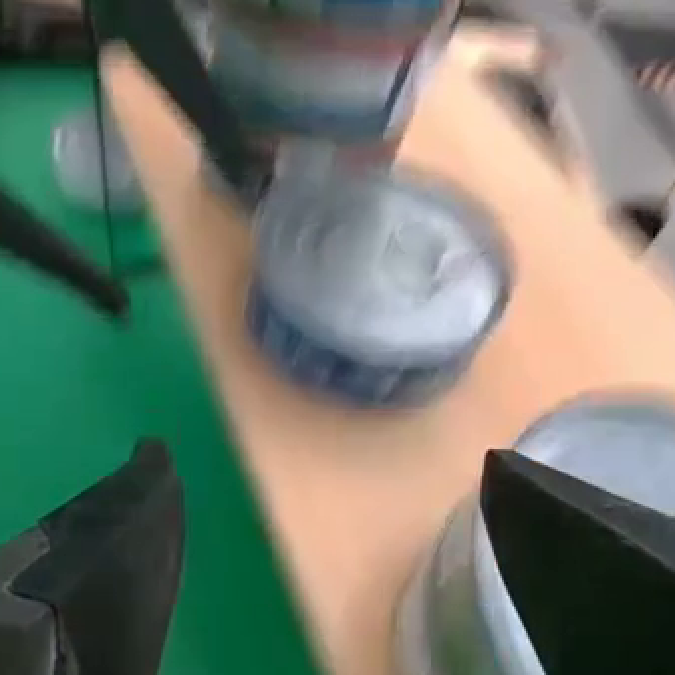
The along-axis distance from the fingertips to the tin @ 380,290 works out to 0.10 m.
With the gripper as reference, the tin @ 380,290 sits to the right.
